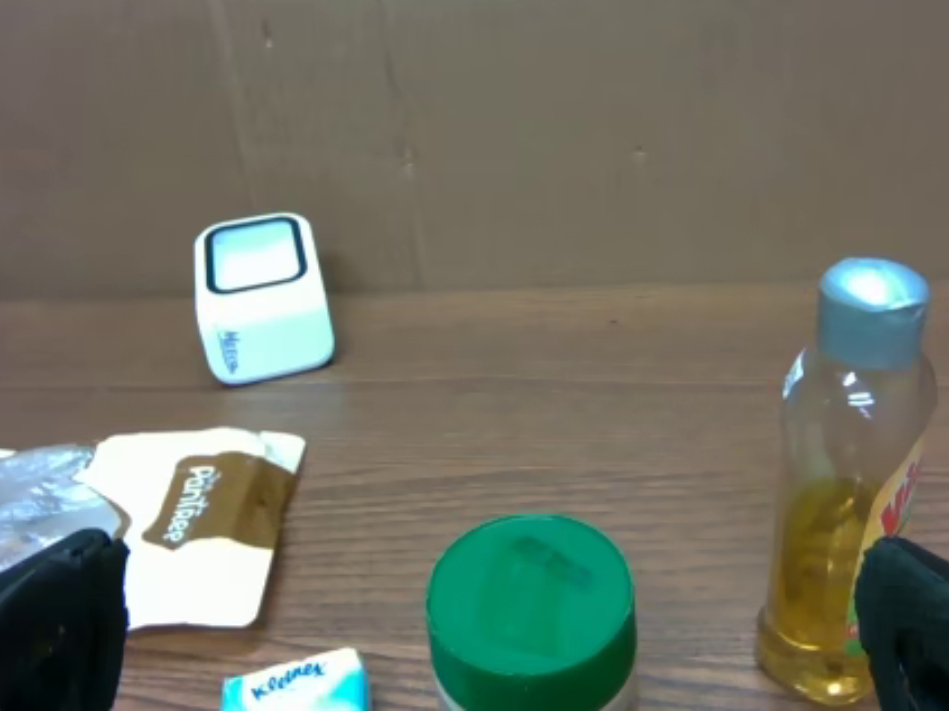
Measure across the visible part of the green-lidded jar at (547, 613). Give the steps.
Physical size ≈ 6.2 cm
Opposite edges: (427, 613), (633, 613)
Size in the image = 633 − 427 = 206 px
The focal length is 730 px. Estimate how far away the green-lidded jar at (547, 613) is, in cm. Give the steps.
Depth = focal length × physical size / size in the image = 730 × 6.2 / 206 = 22.0 cm
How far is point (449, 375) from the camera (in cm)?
51.6
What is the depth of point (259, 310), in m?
0.510
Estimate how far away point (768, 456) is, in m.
0.407
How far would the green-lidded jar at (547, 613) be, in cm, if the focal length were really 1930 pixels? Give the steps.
Depth = focal length × physical size / size in the image = 1930 × 6.2 / 206 = 58.1 cm
